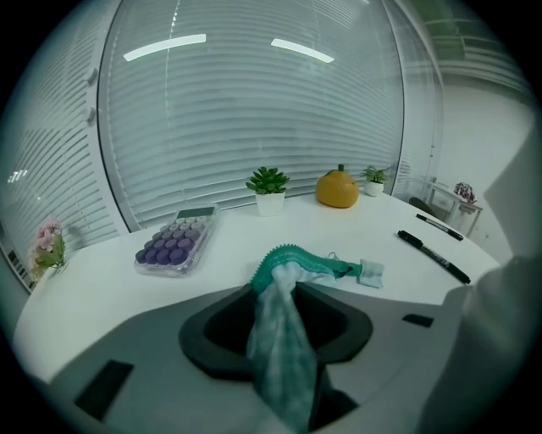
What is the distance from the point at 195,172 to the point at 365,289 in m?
0.34

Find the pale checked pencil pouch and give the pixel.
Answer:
(284, 338)

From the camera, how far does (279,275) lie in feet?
0.32

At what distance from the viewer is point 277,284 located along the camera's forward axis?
96 millimetres

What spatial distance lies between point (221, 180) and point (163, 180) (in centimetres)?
12.6

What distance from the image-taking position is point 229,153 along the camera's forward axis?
24.9 centimetres

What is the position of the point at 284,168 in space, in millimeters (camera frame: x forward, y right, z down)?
(315, 31, -132)

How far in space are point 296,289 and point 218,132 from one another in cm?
29.5

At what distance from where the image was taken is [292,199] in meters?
0.31

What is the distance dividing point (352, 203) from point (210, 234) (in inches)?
11.68

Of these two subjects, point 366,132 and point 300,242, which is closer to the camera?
point 300,242

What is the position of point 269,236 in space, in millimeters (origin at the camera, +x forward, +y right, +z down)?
(194, -5, 27)

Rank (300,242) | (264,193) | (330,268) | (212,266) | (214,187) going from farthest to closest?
1. (214,187)
2. (264,193)
3. (300,242)
4. (212,266)
5. (330,268)

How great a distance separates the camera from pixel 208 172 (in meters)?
0.25

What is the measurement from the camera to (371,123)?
34.0cm

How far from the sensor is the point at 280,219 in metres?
0.23

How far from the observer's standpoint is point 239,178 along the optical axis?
0.28 m

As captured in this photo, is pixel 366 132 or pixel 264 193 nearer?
pixel 264 193
